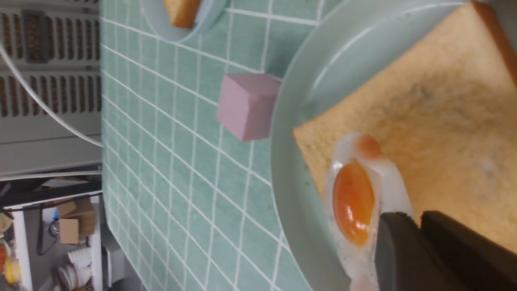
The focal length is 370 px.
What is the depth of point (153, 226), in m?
0.517
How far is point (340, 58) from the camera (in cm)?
20.6
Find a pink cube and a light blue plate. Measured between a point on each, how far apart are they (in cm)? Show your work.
Pink cube: pixel (248, 89), depth ≈ 23.8 cm
Light blue plate: pixel (173, 34), depth ≈ 36.3 cm
Gap in the image plane ≈ 11.0 cm
Depth gap = 36.3 - 23.8 = 12.5 cm
Total distance = sqrt(gap in the image plane^2 + depth gap^2) = sqrt(11.0^2 + 12.5^2) = 16.7 cm
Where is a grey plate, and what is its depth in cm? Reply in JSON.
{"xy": [372, 28], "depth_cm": 18.7}
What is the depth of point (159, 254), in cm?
51.3
